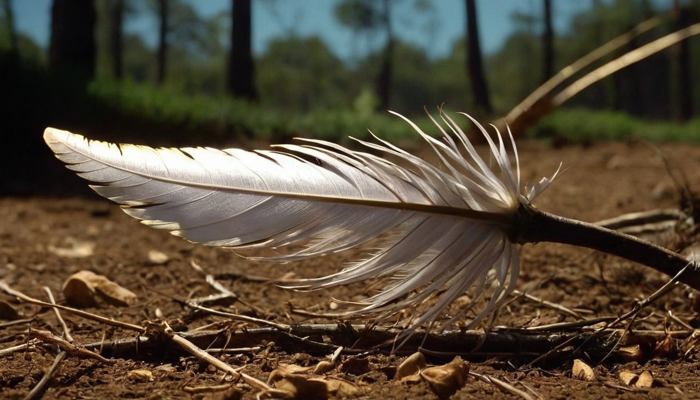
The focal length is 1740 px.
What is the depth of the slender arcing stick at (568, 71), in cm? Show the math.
Opposite edges: (510, 128), (652, 17)
Real size ≈ 11.0 cm
Apparent size = sqrt((652 - 510)^2 + (128 - 17)^2) = 180 px
Distance = focal length * real size / apparent size = 1740 * 11.0 / 180 = 106.3 cm
